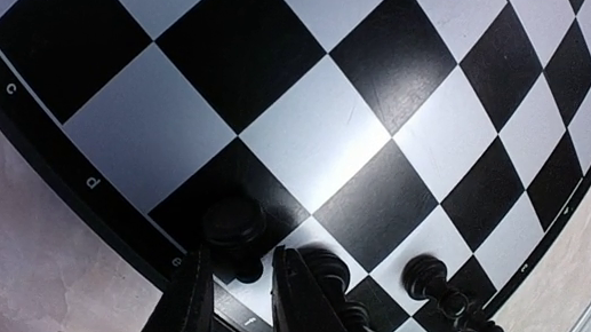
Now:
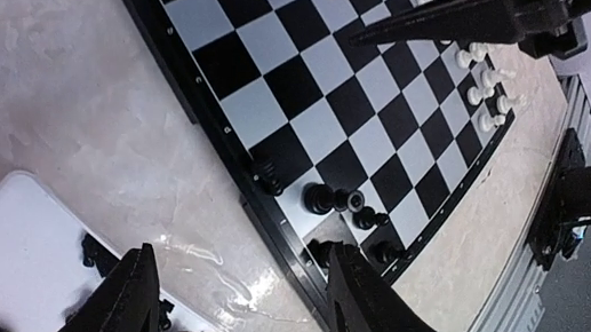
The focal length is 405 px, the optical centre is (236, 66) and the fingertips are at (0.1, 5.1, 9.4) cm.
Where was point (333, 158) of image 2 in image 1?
[355, 189]
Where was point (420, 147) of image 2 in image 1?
[542, 109]
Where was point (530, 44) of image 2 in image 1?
out of view
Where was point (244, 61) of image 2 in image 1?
[105, 18]
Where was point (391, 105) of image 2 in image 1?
[488, 38]
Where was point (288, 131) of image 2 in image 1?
[240, 155]
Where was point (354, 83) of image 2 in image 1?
[403, 3]
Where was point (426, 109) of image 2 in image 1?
[555, 28]
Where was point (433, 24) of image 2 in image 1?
out of view
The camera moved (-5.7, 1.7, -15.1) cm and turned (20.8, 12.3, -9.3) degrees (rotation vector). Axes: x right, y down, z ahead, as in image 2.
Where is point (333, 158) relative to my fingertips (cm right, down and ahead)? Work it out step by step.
In image 1: (355, 189)
Lens distortion: small
Corrected for the turn = (355, 189) rotated by (-20.8, -12.3, 9.3) degrees = (241, 385)
Parallax in y = 385 - 158 = 227 px
Pixels from centre = 385 - 66 = 319 px
Depth = (focal length * move down - pixels from centre * move ahead) / parallax = (405 * 1.7 - 319 * (-15.1)) / 227 = (688.5 - (-4816.9)) / 227 = 5505.4 / 227 = 24.3 cm
Right of the camera ≈ 6.0 cm
Down from the camera ≈ 5.8 cm
From the fingertips = (right, down, depth) - fingertips = (6.0, 5.8, 24.3) - (0.1, 5.1, 9.4) = (5.9, 0.7, 14.9) cm
Is that point where the fingertips would close? no
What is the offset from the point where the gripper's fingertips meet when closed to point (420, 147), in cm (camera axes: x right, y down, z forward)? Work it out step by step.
In image 1: (542, 109)
Lens distortion: large, but it mostly cancels out here
Corrected for the turn = (542, 109) rotated by (-20.8, -12.3, 9.3) degrees = (429, 299)
Parallax in y = 299 - 147 = 152 px
Pixels from centre = 299 - 66 = 233 px
Depth = (focal length * move down - pixels from centre * move ahead) / parallax = (405 * 1.7 - 233 * (-15.1)) / 152 = (688.5 - (-3518.3)) / 152 = 4206.8 / 152 = 27.7 cm
Right of the camera ≈ 13.7 cm
Down from the camera ≈ 6.0 cm
From the fingertips = (right, down, depth) - fingertips = (13.7, 6.0, 27.7) - (0.1, 5.1, 9.4) = (13.6, 0.9, 18.3) cm
Is that point where the fingertips would close? no
